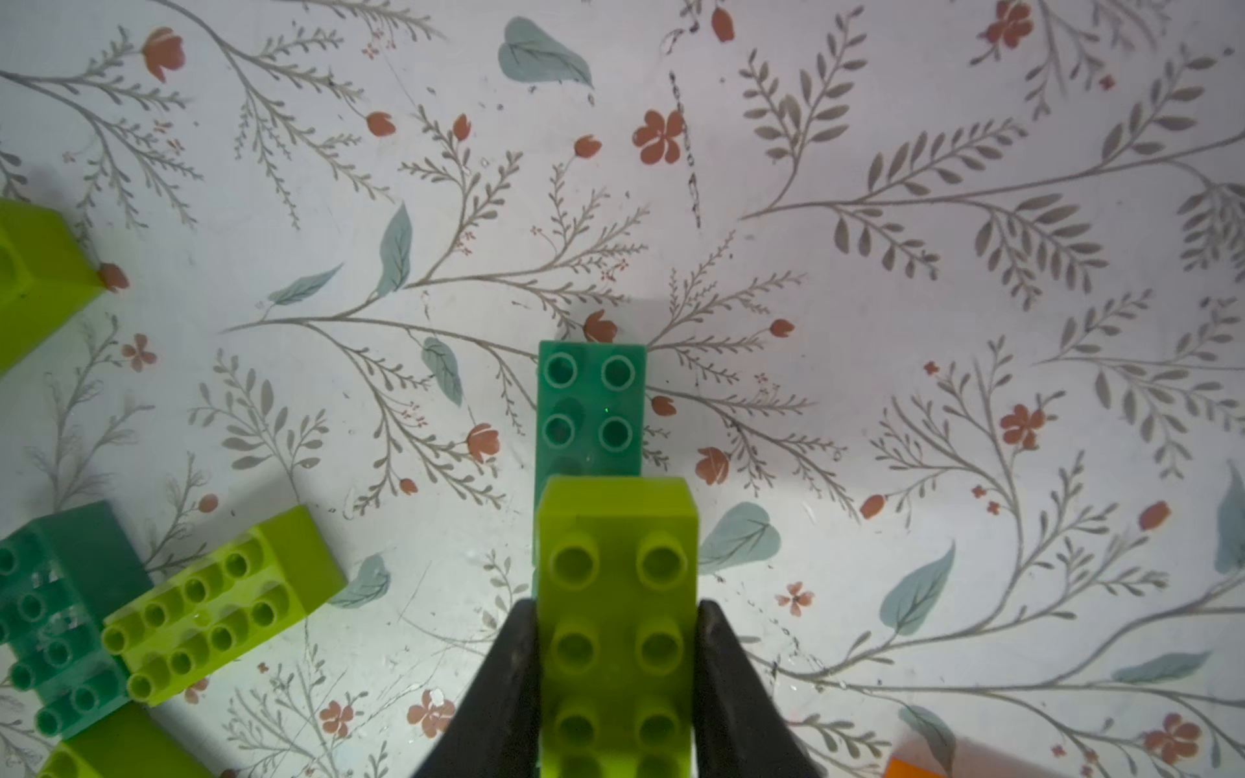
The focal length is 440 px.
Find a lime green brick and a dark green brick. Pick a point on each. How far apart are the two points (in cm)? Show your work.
Lime green brick: pixel (616, 538), depth ≈ 8.2 cm
Dark green brick: pixel (591, 404), depth ≈ 12.6 cm
Difference across the image ≈ 2.3 cm
Depth difference = 12.6 − 8.2 = 4.4 cm
Distance = √(difference across the image² + depth difference²) = √(2.3² + 4.4²) = 5.0 cm
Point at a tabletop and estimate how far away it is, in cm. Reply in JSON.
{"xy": [943, 404], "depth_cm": 13.8}
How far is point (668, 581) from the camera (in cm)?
8.1
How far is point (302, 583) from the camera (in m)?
0.140
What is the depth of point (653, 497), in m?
0.089
